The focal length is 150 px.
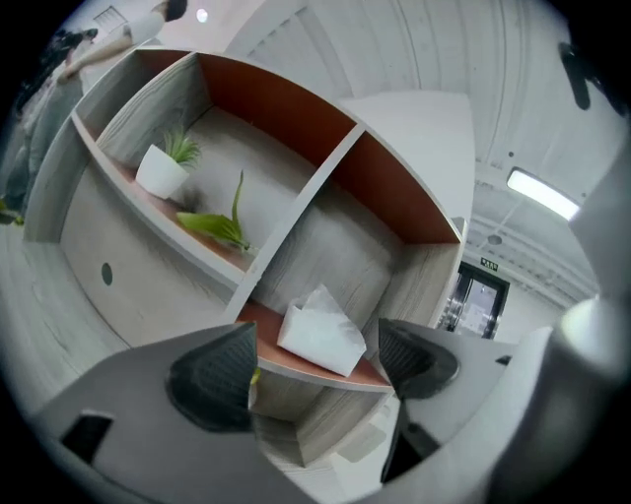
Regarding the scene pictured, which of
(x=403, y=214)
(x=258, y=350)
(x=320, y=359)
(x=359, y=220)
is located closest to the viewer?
(x=258, y=350)

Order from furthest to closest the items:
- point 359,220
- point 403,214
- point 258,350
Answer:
point 359,220 → point 403,214 → point 258,350

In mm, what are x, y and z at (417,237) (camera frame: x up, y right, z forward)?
(26, 207, 276)

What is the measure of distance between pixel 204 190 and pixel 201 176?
0.096ft

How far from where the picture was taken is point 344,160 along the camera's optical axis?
0.213m

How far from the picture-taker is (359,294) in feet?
0.965

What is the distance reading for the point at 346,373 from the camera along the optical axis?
0.150 metres

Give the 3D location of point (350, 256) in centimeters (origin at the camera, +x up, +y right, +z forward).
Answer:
(-1.3, 6.4, 28.7)

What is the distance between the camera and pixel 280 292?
0.251 m

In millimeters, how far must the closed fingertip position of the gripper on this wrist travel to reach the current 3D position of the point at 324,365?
90

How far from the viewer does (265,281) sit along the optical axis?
9.63 inches

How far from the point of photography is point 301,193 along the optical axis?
0.126 meters

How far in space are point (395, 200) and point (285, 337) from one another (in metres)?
0.257

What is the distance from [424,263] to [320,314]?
224mm

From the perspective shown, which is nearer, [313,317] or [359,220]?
[313,317]

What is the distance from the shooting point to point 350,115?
140 mm

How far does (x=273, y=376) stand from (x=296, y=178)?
403 mm

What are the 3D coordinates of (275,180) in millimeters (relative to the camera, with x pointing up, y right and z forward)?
(126, -76, 249)

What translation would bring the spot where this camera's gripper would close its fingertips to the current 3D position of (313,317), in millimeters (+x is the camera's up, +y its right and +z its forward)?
(-27, -14, 58)

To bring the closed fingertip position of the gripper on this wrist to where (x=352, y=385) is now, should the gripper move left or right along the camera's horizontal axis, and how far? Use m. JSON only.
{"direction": "right", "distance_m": 0.034}

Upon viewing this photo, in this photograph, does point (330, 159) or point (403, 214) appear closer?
point (330, 159)

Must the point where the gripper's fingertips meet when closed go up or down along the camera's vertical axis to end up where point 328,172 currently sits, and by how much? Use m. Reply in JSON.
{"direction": "up", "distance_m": 0.128}

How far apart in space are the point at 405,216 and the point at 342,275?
0.162 m

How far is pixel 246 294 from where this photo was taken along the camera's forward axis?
11.6cm

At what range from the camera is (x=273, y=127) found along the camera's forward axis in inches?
8.51

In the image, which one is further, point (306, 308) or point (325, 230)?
point (325, 230)

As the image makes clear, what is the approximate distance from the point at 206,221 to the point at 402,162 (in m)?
0.243
